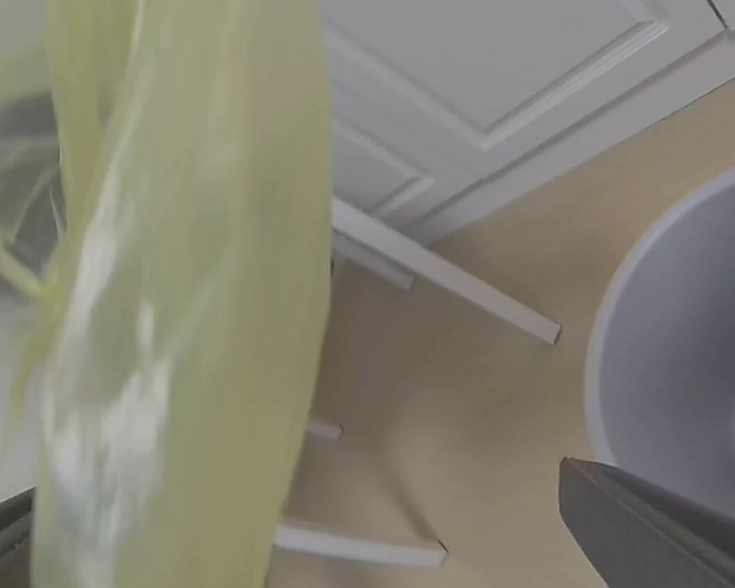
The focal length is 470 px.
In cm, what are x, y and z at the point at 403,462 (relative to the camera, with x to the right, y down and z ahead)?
(6.0, 27.6, 76.5)

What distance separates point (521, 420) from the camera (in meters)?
0.610

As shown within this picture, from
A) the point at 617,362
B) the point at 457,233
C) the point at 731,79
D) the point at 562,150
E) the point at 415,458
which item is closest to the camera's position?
the point at 617,362

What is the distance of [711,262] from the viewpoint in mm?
291

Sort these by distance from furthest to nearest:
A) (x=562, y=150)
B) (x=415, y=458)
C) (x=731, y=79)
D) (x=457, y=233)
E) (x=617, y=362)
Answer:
(x=457, y=233)
(x=415, y=458)
(x=562, y=150)
(x=731, y=79)
(x=617, y=362)

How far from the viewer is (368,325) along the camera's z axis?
103.0 centimetres

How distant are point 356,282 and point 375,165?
45.3 cm

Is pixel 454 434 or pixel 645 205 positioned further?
pixel 454 434

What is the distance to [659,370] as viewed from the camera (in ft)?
1.030

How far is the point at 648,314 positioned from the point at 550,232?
412mm

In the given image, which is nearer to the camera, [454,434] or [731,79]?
[731,79]

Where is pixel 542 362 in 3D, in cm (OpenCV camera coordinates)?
(23.3, 9.3, 61.8)

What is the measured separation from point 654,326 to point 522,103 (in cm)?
38.3

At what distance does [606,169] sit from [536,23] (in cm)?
25.5

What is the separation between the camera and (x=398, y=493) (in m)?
0.746

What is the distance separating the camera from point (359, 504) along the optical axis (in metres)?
0.814

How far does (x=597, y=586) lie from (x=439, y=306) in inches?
20.23

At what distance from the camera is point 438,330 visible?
32.51 inches

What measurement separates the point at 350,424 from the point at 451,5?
0.753 m

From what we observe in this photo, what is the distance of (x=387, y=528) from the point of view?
0.728 m

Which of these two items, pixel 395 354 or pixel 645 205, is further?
pixel 395 354

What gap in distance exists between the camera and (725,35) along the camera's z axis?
43.0 cm

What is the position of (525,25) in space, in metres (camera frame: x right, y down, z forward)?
(0.184, -0.297, 0.472)
